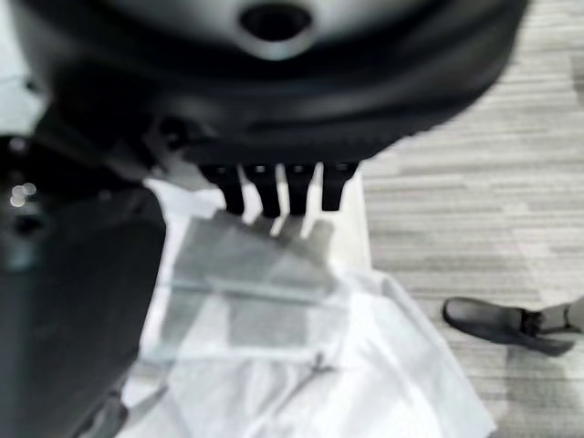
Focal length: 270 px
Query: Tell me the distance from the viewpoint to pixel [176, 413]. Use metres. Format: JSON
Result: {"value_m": 0.106}
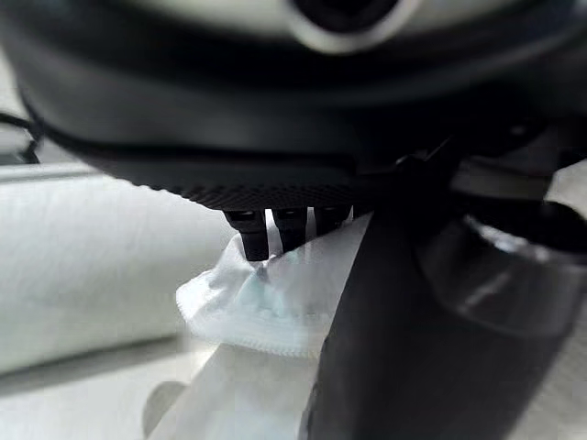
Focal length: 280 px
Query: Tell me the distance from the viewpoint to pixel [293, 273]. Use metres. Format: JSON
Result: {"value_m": 0.131}
